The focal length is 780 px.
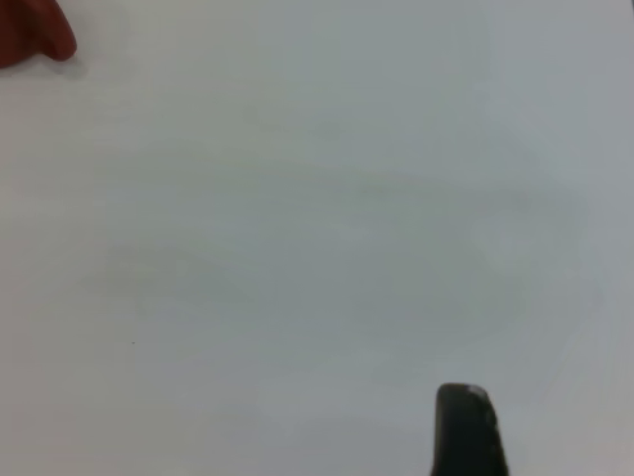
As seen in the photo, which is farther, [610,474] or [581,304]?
[581,304]

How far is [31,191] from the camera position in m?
0.52

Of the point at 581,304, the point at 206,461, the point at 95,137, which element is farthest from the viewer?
the point at 95,137

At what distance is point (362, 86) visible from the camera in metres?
0.57

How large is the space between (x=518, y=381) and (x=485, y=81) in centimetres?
22.7

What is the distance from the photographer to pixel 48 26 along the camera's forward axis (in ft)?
1.73

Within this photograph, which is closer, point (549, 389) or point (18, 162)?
point (549, 389)

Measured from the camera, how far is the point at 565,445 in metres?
0.45

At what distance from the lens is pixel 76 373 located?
1.529ft

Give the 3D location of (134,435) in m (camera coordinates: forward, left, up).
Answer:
(0.450, 0.103, -0.112)

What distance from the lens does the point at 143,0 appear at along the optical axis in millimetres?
600

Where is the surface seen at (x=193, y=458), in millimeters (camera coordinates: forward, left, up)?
(445, 69, -124)

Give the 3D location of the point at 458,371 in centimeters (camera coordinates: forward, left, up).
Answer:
(47.2, -8.5, -8.0)

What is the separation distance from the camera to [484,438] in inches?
4.18

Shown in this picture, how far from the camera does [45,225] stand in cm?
51.0

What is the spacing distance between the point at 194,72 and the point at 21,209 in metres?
0.15

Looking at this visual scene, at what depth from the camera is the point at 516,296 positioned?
0.49 meters

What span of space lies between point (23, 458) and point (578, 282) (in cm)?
34.7

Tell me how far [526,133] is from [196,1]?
268mm

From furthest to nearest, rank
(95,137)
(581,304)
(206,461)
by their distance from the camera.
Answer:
(95,137) → (581,304) → (206,461)

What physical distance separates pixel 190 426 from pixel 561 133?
32.2 centimetres

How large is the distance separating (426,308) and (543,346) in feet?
0.24

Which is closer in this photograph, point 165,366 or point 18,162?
point 165,366
